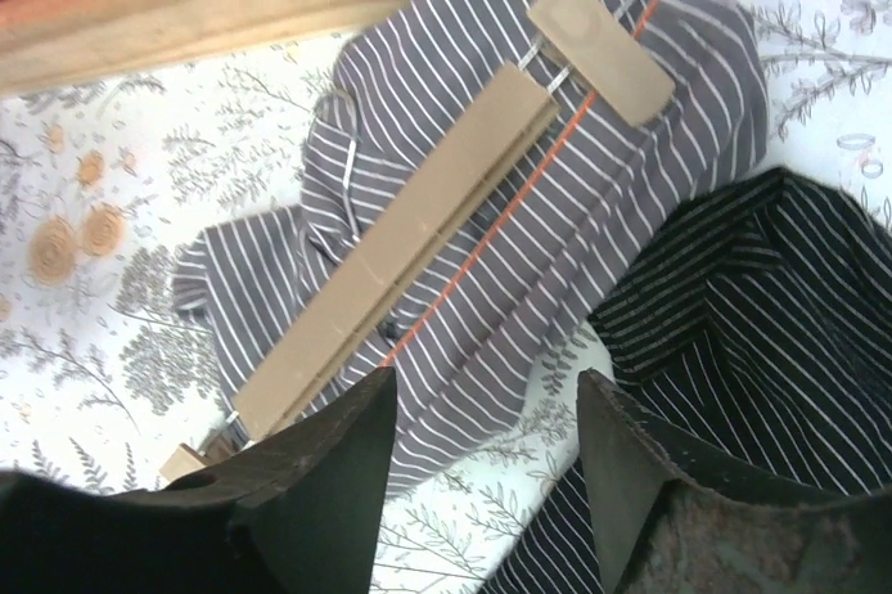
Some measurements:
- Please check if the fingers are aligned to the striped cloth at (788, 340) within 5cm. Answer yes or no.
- no
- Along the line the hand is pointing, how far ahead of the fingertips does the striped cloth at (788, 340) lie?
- 3.2cm
